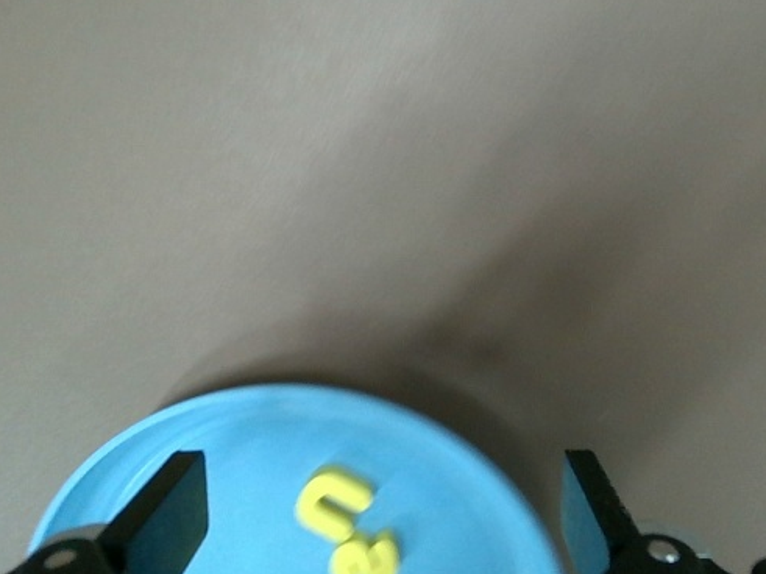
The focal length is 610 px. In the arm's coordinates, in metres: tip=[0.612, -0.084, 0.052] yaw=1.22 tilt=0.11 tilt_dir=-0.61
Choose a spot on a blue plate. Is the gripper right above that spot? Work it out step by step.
Blue plate: at (473, 543)
Where the gripper would land: (396, 403)
Offset right in the image ≈ 0.026 m
Offset up in the image ≈ -0.062 m
Image right, in the arm's axes = (cos(yaw), sin(yaw)) = (cos(1.22), sin(1.22)) = (0.344, 0.939)
Image up, in the arm's axes = (-sin(yaw), cos(yaw)) = (-0.939, 0.344)
Move = offset right × image right + offset up × image up = 0.026 × (0.344, 0.939) + (-0.062) × (-0.939, 0.344) = (0.067, 0.003) m
Target = tip + move = (0.612, -0.084) + (0.067, 0.003) = (0.679, -0.081) m
Length of the move = √(0.067² + 0.003²) = 0.067 m
Lined up (within 0.02 m)? 0.067 ≥ 0.02, so no
